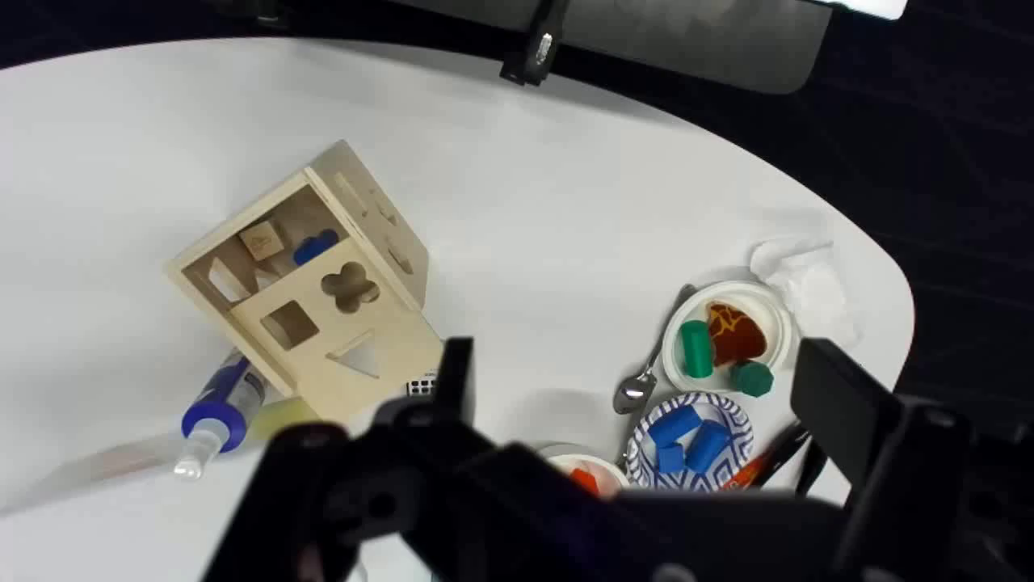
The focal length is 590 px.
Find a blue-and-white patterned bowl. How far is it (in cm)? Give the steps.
Position in the image: (716, 409)
Edge pixels: (630, 438), (753, 444)
Size in the image = √((753 - 630)² + (444 - 438)²) = 123 px
Physical size ≈ 15.4 cm
Depth = focal length · physical size / size in the image = 590 · 15.4 / 123 = 73.9 cm
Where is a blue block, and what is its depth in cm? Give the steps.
Position in the image: (680, 421)
Edge pixels: (652, 439), (695, 411)
Size in the image = √((695 - 652)² + (439 - 411)²) = 51 px
Physical size ≈ 6.0 cm
Depth = focal length · physical size / size in the image = 590 · 6.0 / 51 = 69.4 cm
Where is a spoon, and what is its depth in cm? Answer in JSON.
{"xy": [633, 390], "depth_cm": 69.5}
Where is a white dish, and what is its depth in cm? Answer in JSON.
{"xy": [748, 296], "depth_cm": 66.4}
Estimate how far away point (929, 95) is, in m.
1.466
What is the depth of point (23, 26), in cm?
107.2
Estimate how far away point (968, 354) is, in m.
1.771
